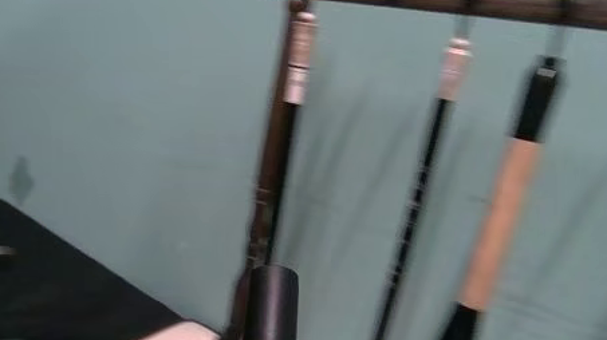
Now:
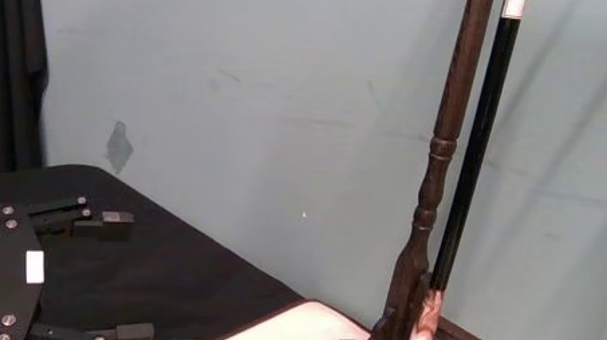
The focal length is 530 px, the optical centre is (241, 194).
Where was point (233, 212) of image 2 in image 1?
[124, 242]
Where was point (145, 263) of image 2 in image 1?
[38, 290]
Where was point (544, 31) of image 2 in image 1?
[353, 101]
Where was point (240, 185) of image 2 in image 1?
[129, 218]
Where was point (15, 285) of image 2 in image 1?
out of view
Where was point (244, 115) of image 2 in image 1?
[132, 156]
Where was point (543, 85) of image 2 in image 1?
[353, 142]
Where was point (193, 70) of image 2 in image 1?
[88, 113]
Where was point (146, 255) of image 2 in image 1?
[40, 282]
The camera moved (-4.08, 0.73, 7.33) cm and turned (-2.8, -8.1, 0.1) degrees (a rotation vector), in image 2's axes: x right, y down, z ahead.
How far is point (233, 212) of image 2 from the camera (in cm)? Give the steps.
Match in image 1: (124, 242)
Lens distortion: small
Corrected for the turn = (124, 242) rotated by (2.8, 8.1, -0.1) degrees = (201, 215)
Disparity in x = 201 - 233 = -32 px
Pixels from centre = 201 - 241 = -40 px
Depth = (focal length * move right - pixels from centre * move ahead) / disparity = (530 * (-4.08) - (-40) * 7.33) / (-32) = (-2162.4 - (-293.2)) / (-32) = -1869.2 / (-32) = 58.4 cm
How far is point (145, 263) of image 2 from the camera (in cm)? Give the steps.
Match in image 1: (38, 290)
Lens distortion: small
Corrected for the turn = (38, 290) rotated by (2.8, 8.1, -0.1) degrees = (121, 260)
Disparity in x = 121 - 145 = -24 px
Pixels from centre = 121 - 241 = -120 px
Depth = (focal length * move right - pixels from centre * move ahead) / disparity = (530 * (-4.08) - (-120) * 7.33) / (-24) = (-2162.4 - (-879.6)) / (-24) = -1282.8 / (-24) = 53.4 cm
